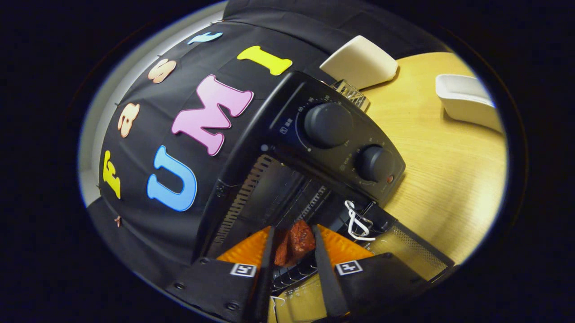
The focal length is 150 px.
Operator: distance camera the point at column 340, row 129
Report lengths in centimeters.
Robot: 9.2
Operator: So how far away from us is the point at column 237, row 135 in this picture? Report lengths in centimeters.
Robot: 59.2
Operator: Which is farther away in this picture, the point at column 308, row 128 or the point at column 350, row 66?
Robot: point at column 350, row 66
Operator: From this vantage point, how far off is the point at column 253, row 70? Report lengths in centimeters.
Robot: 55.7
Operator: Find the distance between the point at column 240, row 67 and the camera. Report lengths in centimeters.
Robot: 54.0
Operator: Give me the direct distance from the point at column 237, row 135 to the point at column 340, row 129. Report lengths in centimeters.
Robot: 58.1
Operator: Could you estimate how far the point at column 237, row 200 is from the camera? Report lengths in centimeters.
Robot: 11.2
